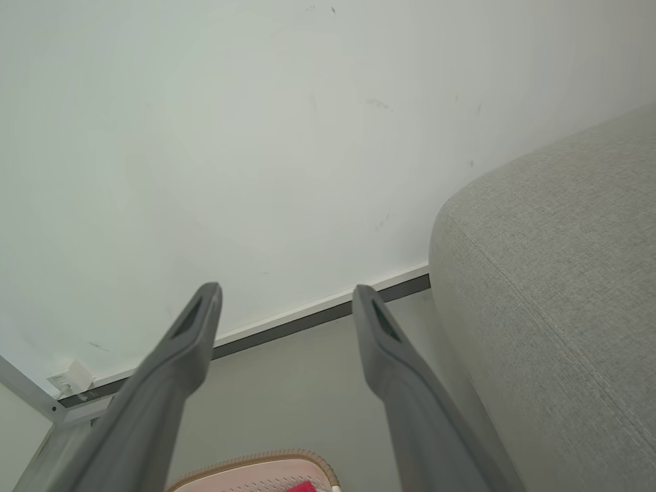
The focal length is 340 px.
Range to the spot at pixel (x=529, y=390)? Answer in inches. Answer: 10.2 in from the camera.
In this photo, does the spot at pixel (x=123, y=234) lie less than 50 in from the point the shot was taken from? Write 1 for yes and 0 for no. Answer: 1
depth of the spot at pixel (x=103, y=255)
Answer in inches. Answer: That's 28.2 in.
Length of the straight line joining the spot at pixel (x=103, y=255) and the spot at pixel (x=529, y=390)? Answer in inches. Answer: Around 32.2 in.
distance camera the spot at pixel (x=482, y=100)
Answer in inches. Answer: I'd say 24.7 in.
